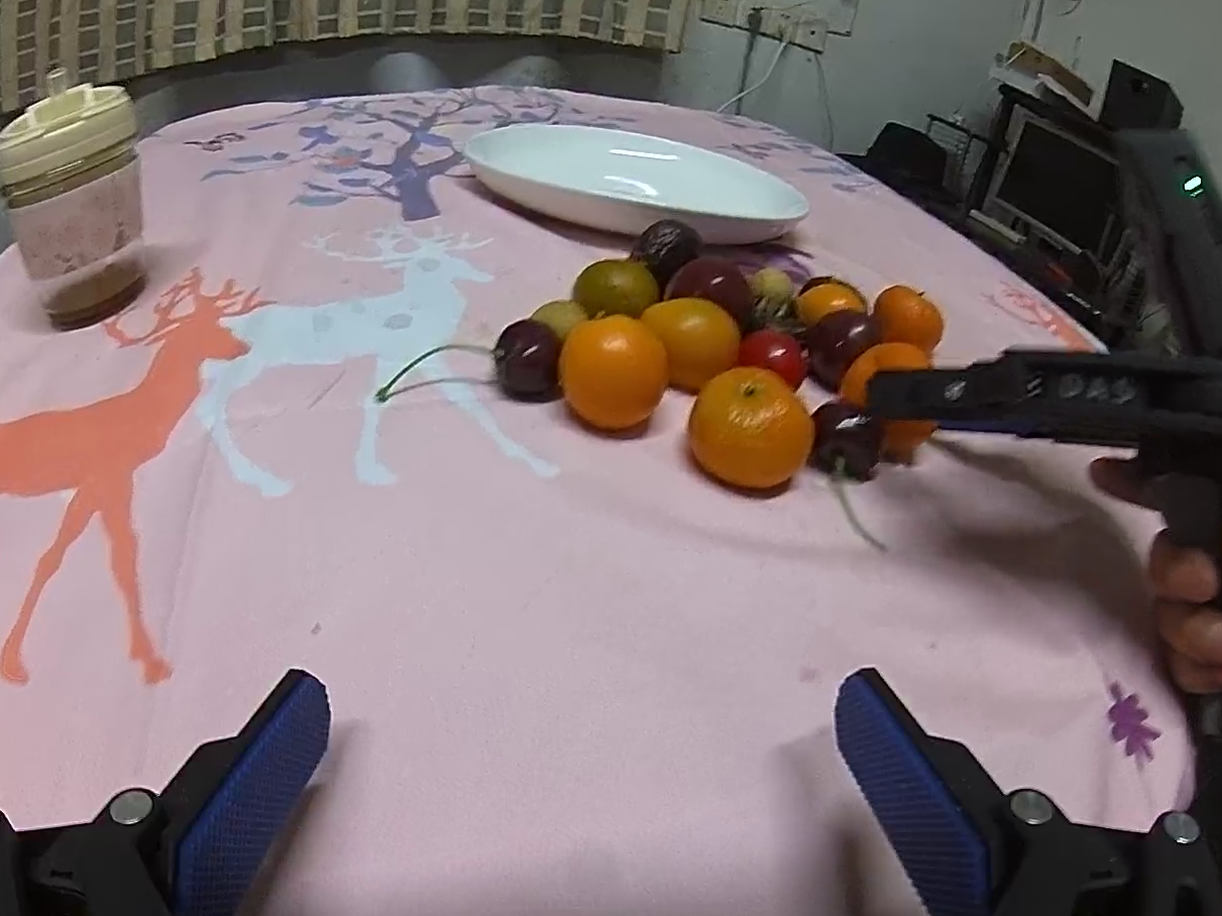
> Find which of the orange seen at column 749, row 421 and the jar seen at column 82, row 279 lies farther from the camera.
The jar
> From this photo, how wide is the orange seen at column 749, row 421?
4.2 centimetres
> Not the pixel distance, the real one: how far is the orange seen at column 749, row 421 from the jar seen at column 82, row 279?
32.3 centimetres
